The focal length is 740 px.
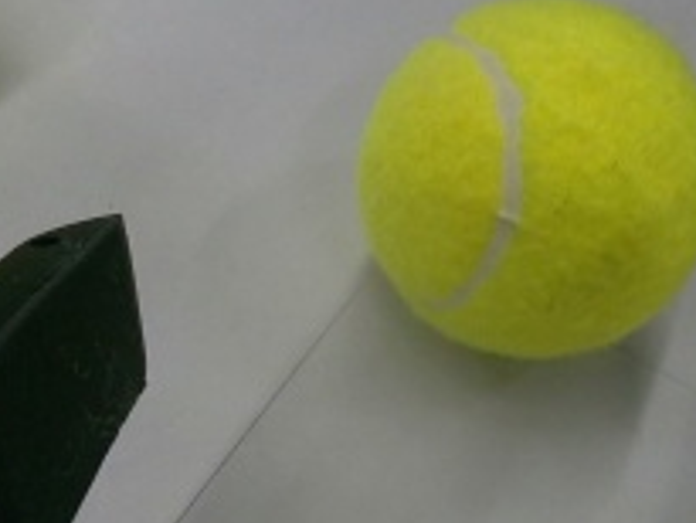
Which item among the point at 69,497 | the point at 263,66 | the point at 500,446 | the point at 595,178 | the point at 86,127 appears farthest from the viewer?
the point at 263,66

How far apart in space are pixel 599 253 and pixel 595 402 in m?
0.06

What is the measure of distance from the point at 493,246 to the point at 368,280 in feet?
0.18

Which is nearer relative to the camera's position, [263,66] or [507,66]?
[507,66]

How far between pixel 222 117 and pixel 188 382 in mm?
73

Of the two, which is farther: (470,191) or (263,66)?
(263,66)

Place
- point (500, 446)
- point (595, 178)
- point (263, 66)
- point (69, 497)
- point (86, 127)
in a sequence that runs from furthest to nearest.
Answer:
point (263, 66), point (86, 127), point (500, 446), point (595, 178), point (69, 497)

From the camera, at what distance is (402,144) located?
12.3 cm

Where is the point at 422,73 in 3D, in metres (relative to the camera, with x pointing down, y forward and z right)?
(-0.031, 0.125, 0.013)

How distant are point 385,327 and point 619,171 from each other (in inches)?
2.57

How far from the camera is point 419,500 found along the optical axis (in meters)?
0.14

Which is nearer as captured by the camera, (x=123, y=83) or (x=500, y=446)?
(x=500, y=446)

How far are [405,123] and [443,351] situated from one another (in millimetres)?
55

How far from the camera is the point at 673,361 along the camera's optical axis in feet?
0.54

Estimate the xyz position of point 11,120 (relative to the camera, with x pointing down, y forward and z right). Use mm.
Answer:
(-32, 178, -77)

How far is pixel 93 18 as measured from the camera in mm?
202

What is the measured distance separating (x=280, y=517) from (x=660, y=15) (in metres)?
0.20

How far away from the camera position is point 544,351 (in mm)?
131

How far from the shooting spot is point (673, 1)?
0.25 m

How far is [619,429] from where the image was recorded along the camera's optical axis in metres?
0.15

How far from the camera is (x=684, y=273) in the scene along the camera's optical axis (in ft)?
0.41

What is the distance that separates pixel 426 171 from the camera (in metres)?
0.12

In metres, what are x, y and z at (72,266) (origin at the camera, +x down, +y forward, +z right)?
(0.001, 0.083, -0.030)
